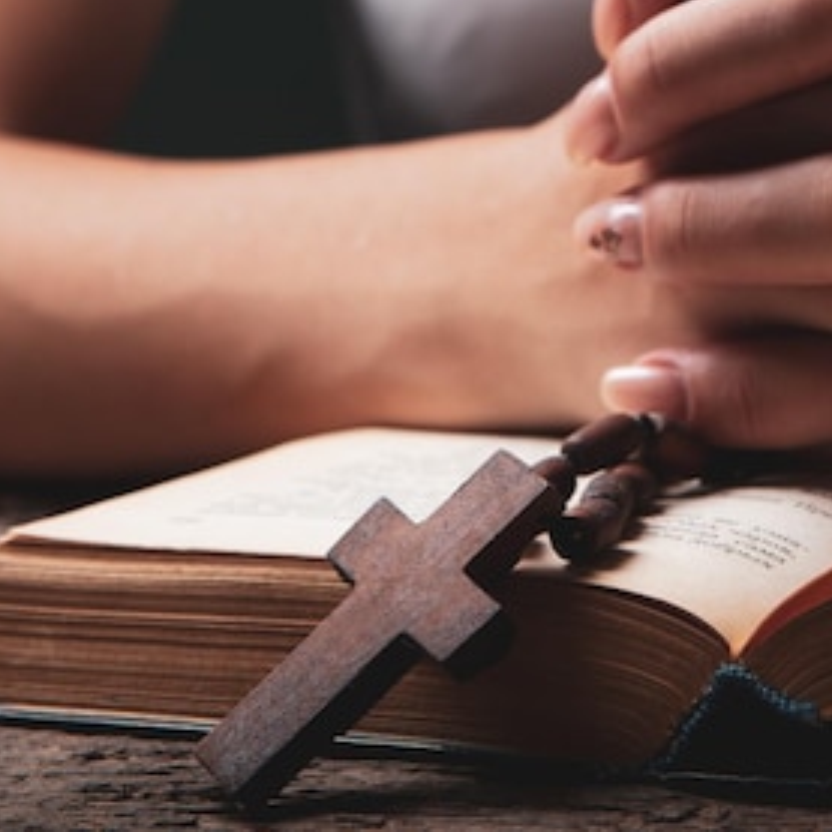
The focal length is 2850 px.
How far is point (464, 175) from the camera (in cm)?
56.3
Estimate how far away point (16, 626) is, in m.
0.437
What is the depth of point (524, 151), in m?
0.557
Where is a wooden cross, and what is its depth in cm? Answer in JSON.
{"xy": [385, 623], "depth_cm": 40.4}
